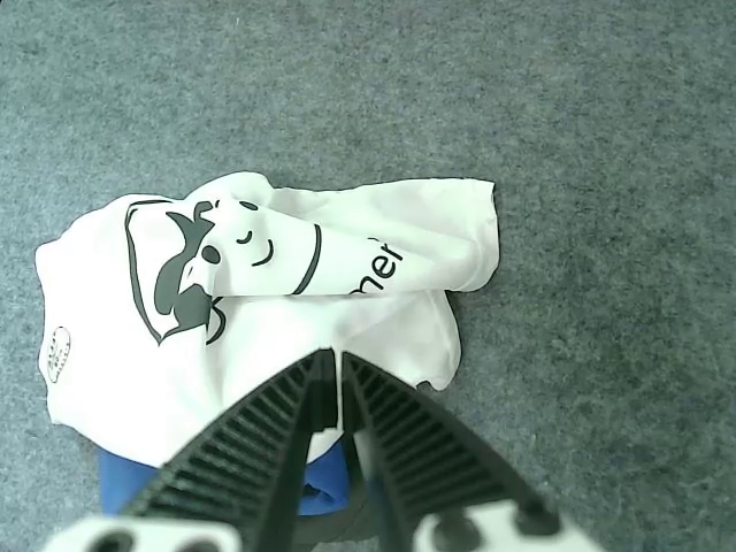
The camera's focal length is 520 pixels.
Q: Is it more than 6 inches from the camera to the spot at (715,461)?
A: yes
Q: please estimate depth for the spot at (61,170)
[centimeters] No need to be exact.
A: roughly 36 centimeters
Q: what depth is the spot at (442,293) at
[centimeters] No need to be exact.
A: roughly 29 centimeters
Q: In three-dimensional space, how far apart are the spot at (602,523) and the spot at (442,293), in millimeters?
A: roughly 148 millimeters
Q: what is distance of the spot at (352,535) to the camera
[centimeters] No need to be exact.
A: roughly 27 centimeters
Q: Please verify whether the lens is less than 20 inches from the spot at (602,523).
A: yes
